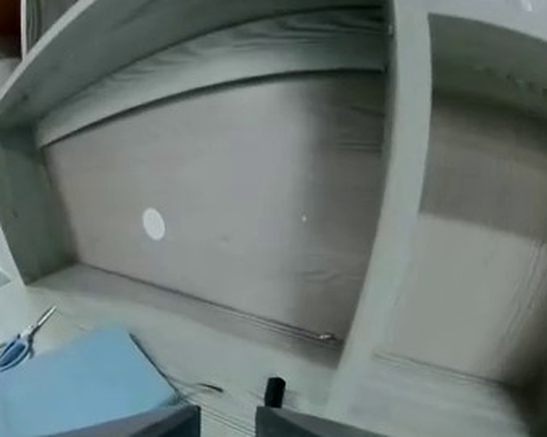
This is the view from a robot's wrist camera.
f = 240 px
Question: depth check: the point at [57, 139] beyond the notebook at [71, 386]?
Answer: yep

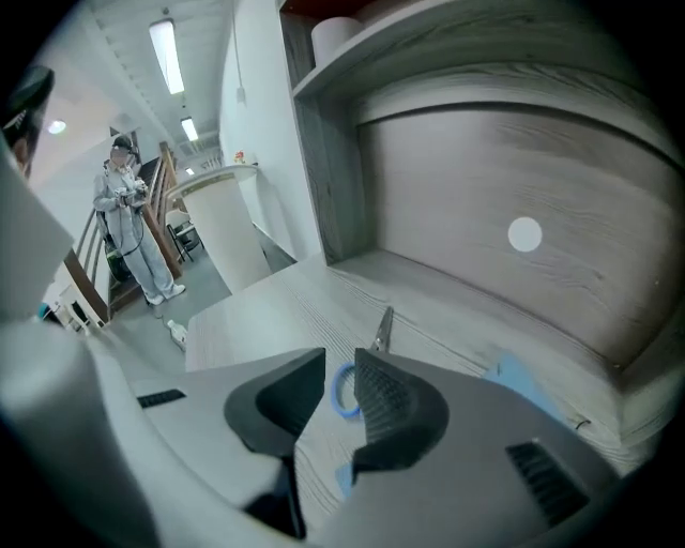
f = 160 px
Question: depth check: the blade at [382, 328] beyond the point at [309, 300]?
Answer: nope

